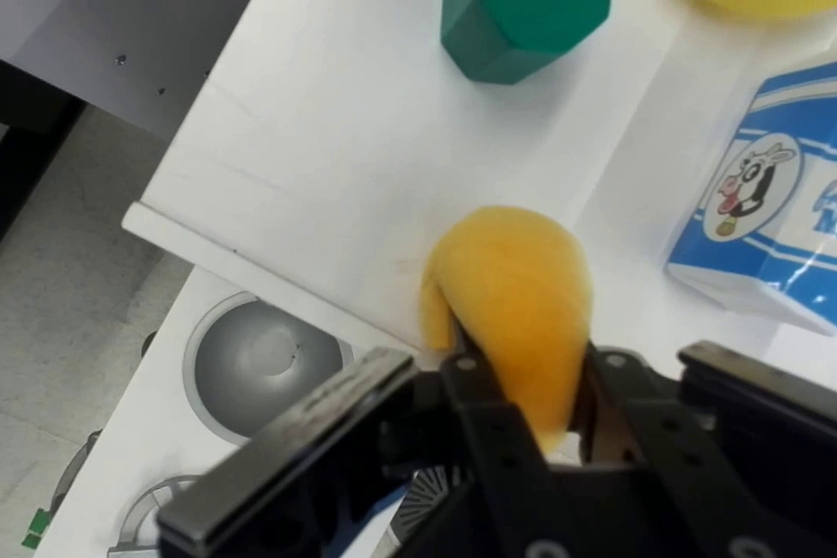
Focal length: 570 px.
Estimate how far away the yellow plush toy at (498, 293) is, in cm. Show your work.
Real size ≈ 5.3 cm
Edge pixels: (438, 241), (581, 364)
Apparent size = √((581 - 438)² + (364 - 241)²) = 189 px
Depth = focal length · real size / apparent size = 570 · 5.3 / 189 = 16.0 cm
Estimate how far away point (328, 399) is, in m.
0.116
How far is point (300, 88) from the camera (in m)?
0.177
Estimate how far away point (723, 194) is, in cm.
19.1
